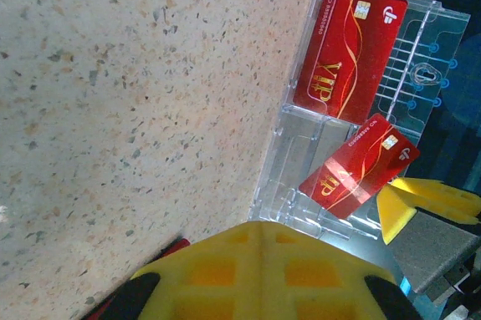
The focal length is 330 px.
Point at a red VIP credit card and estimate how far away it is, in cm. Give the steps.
Position in the image: (358, 22)
Opposite edges: (310, 40), (386, 63)
Span in pixels = sqrt((386 - 310)**2 + (63 - 40)**2) = 79 px
Physical span ~ 5.3 cm
Depth = focal length * physical span / span in pixels = 330 * 5.3 / 79 = 22.1 cm
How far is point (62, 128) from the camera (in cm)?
8.5
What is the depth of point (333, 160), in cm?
23.8
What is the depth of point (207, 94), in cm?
14.1
